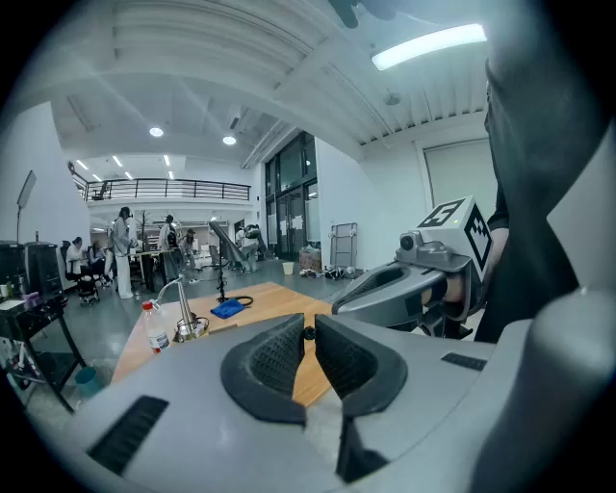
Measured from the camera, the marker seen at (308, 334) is 0.10 metres away.
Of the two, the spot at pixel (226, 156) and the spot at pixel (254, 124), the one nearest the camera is the spot at pixel (254, 124).
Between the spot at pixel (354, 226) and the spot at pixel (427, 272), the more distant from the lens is the spot at pixel (354, 226).
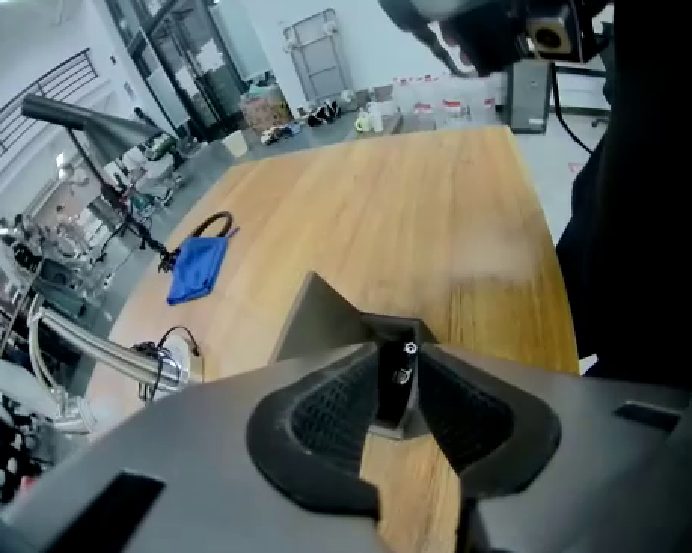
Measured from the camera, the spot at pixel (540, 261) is 0.22 metres away.
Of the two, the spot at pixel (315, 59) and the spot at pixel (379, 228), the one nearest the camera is the spot at pixel (379, 228).
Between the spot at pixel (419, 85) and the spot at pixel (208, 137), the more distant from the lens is the spot at pixel (208, 137).
